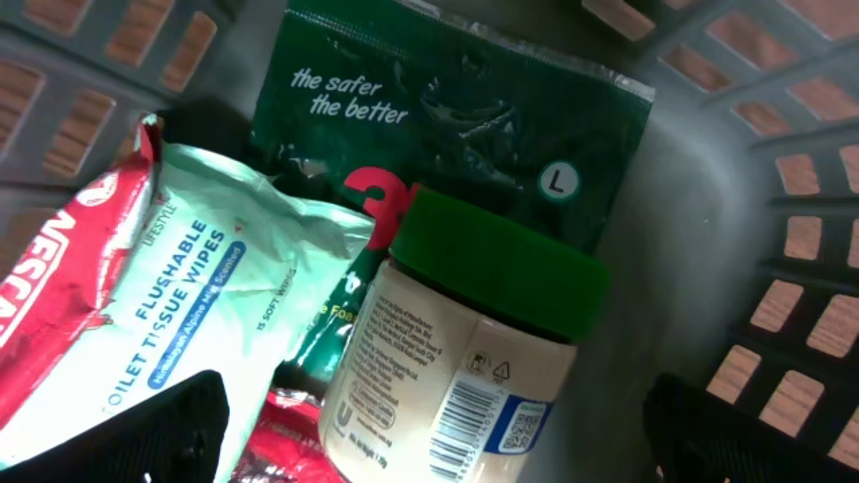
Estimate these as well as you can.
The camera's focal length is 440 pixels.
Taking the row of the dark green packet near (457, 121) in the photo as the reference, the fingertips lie below it.
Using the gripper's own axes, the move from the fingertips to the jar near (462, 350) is 0.3 inches to the right, 0.0 inches up and 0.5 inches forward.
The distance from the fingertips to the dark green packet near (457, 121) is 4.1 inches.
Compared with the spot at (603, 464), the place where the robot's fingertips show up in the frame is higher.
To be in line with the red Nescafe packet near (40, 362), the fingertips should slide 4.1 inches to the left.
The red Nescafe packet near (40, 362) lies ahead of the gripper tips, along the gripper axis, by 0.8 inches.
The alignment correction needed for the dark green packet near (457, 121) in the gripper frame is 0.4 inches to the right and 1.6 inches up.
